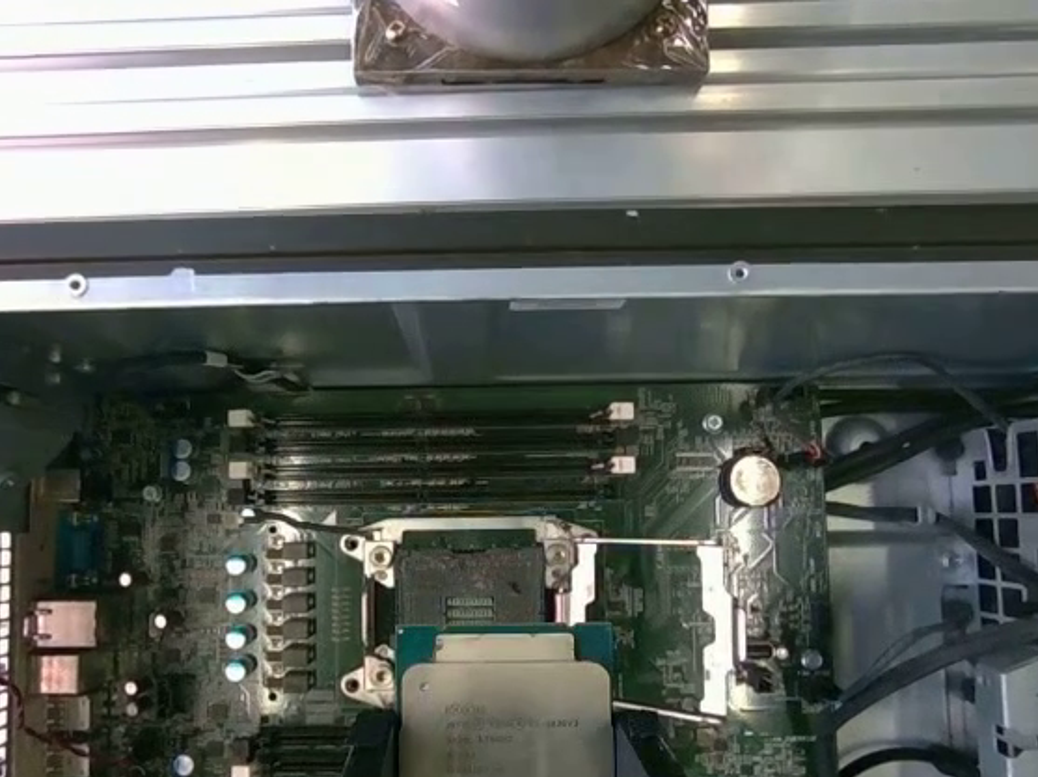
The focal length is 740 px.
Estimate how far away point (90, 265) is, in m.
0.154
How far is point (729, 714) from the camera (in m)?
0.287
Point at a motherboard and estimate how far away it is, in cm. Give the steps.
Position in the image: (258, 541)
Edge pixels: (38, 603), (828, 600)
Apparent span = √((828 − 38)² + (603 − 600)²) = 790 px
Actual span ≈ 30.1 cm
Depth = focal length × actual span / apparent span = 740 × 30.1 / 790 = 28.2 cm
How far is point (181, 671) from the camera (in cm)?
29.4
